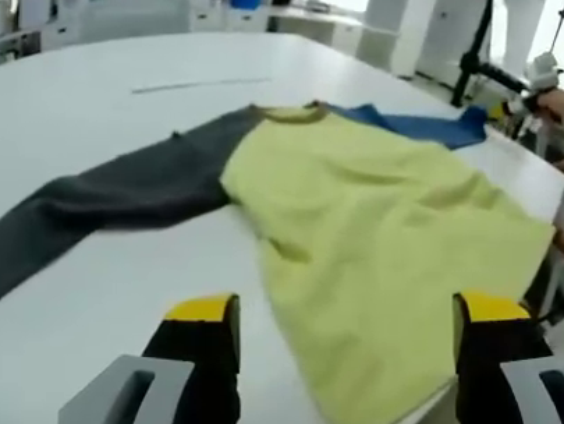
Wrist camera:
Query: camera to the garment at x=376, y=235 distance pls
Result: 26.1cm
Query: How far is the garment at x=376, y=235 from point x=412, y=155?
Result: 16.4cm
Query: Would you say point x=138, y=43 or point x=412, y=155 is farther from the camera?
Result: Point x=138, y=43
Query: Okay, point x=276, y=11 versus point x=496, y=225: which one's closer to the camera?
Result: Point x=496, y=225
